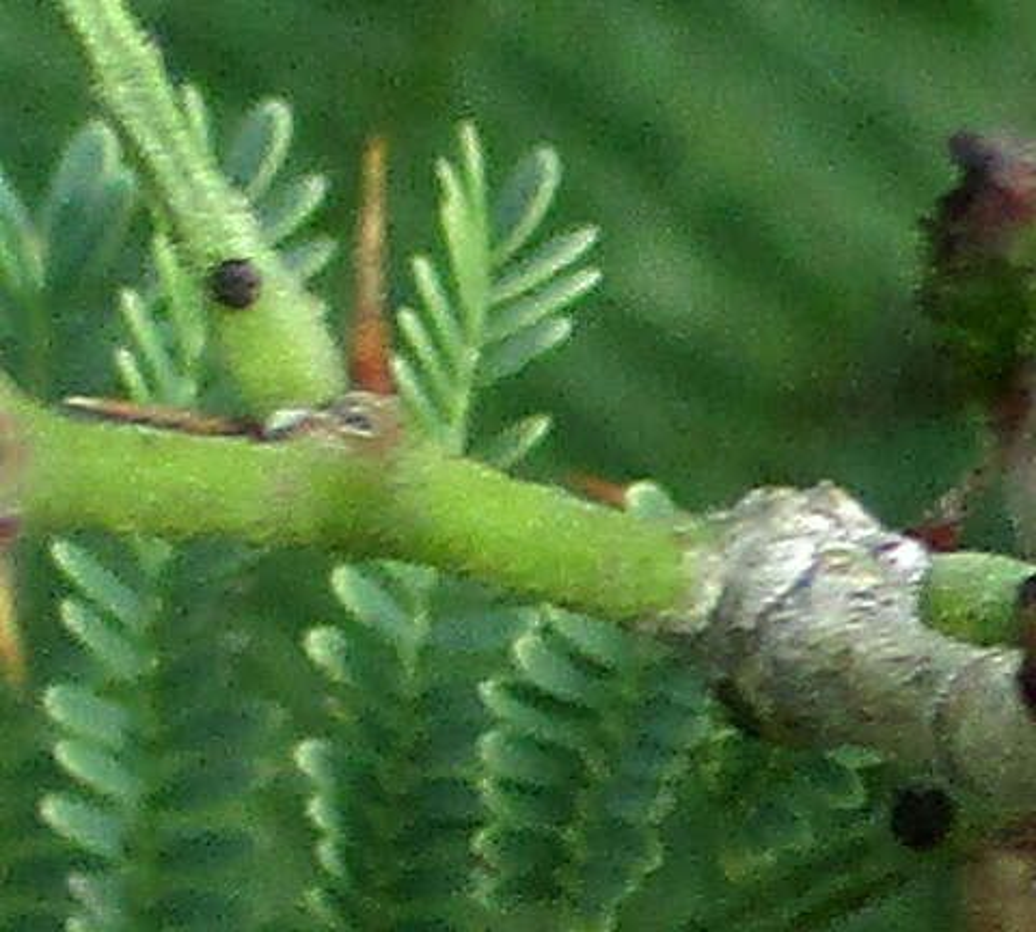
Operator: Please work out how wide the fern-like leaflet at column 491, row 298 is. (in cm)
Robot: 0.8 centimeters.
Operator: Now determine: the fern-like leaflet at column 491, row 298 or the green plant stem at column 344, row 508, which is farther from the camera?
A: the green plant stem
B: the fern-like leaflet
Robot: B
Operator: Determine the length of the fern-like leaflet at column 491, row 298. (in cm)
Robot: 1.5 centimeters.
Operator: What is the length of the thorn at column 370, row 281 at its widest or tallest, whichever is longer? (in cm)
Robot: 1.1 centimeters.
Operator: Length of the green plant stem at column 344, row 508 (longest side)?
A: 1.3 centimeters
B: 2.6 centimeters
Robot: B
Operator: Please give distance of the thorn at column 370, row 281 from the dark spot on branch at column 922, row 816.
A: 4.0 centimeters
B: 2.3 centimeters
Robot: A
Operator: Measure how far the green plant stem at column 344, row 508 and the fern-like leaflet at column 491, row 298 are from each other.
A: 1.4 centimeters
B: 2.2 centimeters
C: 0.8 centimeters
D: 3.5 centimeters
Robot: D
